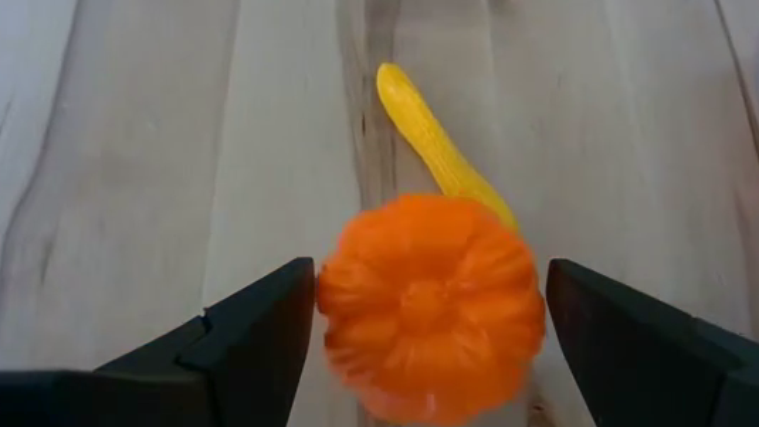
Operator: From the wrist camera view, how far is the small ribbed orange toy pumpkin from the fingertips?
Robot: 1.5 centimeters
